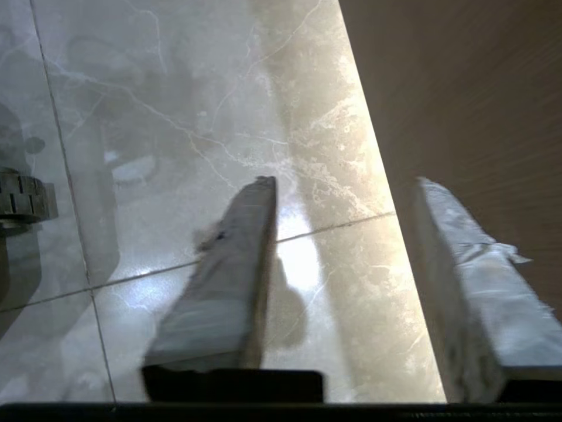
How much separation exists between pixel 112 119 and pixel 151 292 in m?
0.270

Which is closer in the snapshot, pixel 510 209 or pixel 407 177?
pixel 510 209

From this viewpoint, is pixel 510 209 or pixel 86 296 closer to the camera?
pixel 510 209

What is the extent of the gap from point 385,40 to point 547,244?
22.4 centimetres

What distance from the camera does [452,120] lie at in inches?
10.27

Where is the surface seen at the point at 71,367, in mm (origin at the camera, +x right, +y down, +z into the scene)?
(-296, 222, 559)

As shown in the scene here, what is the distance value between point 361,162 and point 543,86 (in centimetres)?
42.7

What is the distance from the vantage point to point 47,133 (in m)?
0.593

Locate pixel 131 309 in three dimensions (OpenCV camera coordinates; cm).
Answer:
(-21.7, 14.4, 57.1)

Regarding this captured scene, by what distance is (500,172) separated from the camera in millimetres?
226

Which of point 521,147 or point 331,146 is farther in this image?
point 331,146

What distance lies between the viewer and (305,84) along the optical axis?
0.618 meters

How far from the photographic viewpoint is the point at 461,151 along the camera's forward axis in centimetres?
26.0

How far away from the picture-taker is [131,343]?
0.566 m

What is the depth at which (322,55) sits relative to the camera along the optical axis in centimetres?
62.4

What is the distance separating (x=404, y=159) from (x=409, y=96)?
0.061m

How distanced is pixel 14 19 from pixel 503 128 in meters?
0.707

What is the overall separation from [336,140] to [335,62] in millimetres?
133

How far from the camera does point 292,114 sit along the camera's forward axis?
24.06 inches

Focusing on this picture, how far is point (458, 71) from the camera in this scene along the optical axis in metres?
0.241

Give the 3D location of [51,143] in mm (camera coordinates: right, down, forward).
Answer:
(-340, -100, 592)

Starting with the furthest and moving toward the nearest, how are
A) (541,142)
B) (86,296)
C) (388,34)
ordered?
1. (86,296)
2. (388,34)
3. (541,142)

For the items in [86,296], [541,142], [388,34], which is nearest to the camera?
[541,142]
